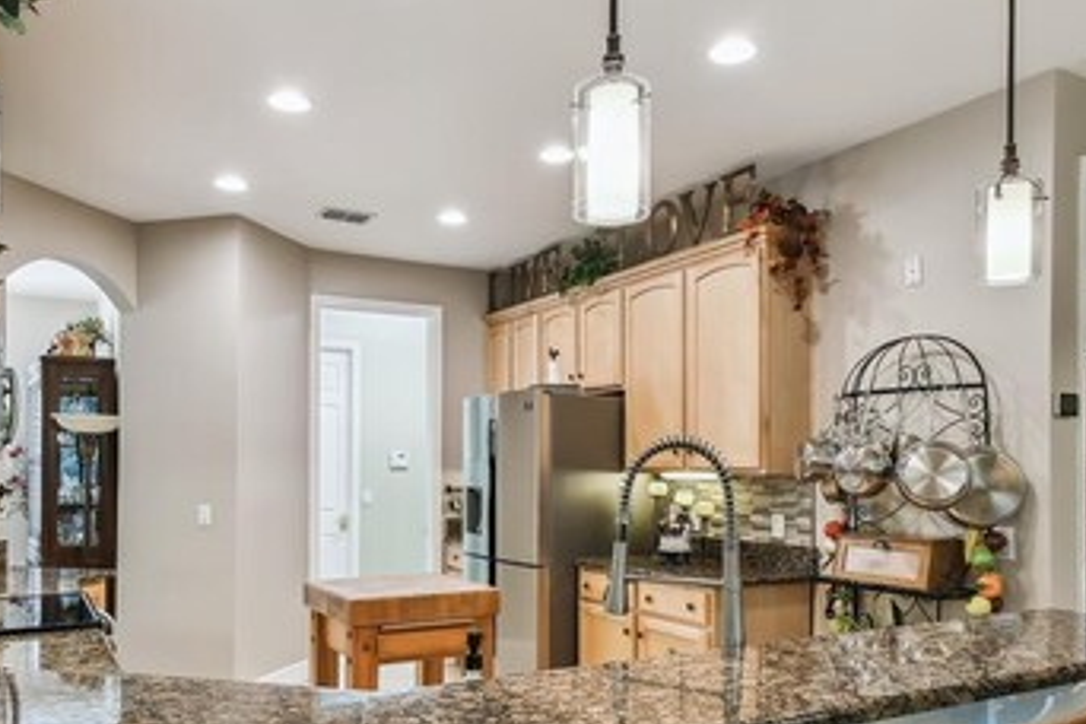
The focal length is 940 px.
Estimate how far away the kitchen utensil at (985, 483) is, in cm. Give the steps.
Opposite edges: (949, 508), (1024, 507)
Real size ≈ 26.3 cm
Size in the image = sqrt((1024 - 949)^2 + (508 - 507)^2) = 75 px
Distance = focal length * real size / size in the image = 940 * 26.3 / 75 = 329.6 cm
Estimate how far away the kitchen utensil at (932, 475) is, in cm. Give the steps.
Opposite edges: (894, 475), (972, 475)
Real size ≈ 28.6 cm
Size in the image = 972 - 894 = 78 px
Distance = focal length * real size / size in the image = 940 * 28.6 / 78 = 344.7 cm
